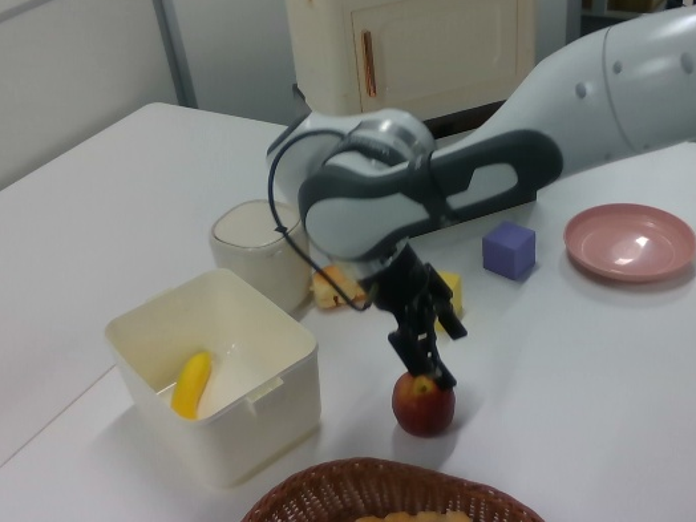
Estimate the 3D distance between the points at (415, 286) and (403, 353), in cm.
7.5
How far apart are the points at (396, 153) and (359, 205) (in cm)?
8.2
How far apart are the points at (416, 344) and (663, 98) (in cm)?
39.7
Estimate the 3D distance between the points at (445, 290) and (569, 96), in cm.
40.4
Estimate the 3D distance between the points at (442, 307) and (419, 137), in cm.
25.6
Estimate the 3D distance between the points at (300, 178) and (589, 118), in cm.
31.6
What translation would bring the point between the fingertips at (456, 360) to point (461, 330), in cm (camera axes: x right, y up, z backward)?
0.9, 3.2, -3.0
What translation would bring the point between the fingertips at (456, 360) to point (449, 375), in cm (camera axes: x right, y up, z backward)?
-1.2, -0.7, 5.2
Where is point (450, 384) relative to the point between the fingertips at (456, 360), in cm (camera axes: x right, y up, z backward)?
-1.1, -1.8, 4.9
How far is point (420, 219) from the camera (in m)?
0.714
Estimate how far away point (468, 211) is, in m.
0.699
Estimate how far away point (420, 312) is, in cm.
92.4
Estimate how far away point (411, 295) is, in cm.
90.0
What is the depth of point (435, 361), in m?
0.908
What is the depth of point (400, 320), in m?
0.912
